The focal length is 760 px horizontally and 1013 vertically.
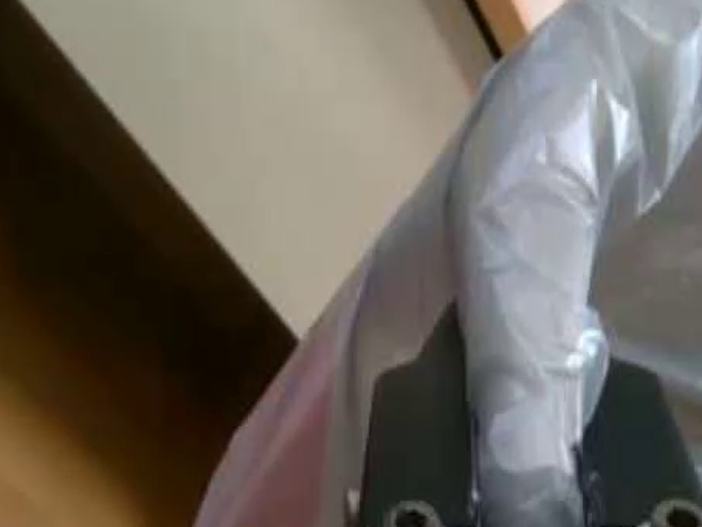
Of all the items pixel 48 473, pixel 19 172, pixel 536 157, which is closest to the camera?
pixel 536 157

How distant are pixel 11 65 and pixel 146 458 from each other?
0.871ft

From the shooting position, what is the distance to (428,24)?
329 millimetres

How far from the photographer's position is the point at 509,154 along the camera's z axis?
118 mm

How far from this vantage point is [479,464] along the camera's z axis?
0.104 meters

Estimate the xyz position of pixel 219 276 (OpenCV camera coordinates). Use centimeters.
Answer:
(-12.4, 1.1, 75.1)

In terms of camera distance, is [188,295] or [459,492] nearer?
[459,492]

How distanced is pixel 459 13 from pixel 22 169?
1.397 ft

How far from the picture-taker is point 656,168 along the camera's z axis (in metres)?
0.134

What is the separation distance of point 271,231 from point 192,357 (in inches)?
13.85

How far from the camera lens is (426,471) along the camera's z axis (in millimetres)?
101

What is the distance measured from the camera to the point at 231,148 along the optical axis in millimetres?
355

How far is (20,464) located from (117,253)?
0.211m

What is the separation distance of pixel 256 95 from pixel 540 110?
23.8 centimetres

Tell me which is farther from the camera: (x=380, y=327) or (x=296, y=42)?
(x=296, y=42)

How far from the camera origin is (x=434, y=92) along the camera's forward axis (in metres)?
0.343

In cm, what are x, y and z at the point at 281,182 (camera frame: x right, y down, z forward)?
(-3.1, -2.8, 36.3)

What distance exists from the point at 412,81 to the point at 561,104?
225 mm

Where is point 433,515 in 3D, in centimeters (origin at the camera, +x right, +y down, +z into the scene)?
(1.0, 2.3, 9.2)

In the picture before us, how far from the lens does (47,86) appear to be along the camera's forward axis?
2.170 feet

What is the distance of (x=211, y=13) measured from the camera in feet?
1.074

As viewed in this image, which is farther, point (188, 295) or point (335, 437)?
point (188, 295)

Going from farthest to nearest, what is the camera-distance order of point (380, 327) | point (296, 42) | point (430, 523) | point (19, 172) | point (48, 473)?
point (19, 172)
point (48, 473)
point (296, 42)
point (380, 327)
point (430, 523)
